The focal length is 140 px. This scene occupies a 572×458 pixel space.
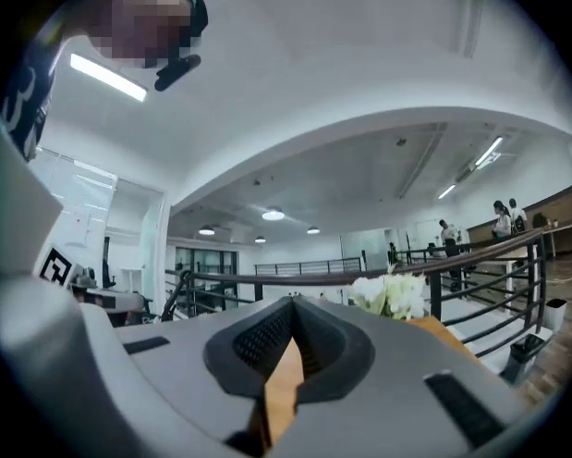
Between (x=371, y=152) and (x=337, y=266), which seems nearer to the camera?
(x=371, y=152)

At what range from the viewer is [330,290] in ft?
25.911

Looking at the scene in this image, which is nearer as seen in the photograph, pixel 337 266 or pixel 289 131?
pixel 289 131

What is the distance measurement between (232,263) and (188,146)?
676.6 cm

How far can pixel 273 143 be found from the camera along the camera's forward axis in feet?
4.090

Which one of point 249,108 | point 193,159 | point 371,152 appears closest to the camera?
point 249,108

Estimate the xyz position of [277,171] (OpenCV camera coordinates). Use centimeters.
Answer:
(-22.5, -151.6, 354.1)

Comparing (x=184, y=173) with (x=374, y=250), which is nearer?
(x=184, y=173)

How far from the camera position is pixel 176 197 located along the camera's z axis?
2.228m

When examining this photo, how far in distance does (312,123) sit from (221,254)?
25.870 feet

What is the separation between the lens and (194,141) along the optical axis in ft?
8.004

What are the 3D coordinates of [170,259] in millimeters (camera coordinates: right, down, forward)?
(-4228, 1108, 4253)

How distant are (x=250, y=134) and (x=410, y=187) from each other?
5.851 metres

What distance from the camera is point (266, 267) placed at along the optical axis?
8527 millimetres

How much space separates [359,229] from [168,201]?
6712 mm

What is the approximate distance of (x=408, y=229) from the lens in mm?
5011

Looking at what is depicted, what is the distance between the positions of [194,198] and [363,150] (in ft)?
12.265

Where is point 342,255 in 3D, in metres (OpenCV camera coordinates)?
(2.958, 1.415, 6.953)

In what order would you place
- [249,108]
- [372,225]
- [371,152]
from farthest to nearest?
[372,225] > [371,152] > [249,108]

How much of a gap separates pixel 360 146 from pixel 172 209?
4.294 metres

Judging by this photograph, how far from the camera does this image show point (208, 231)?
4.415m

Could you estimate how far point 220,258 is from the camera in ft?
24.482

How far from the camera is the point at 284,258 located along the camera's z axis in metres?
8.156
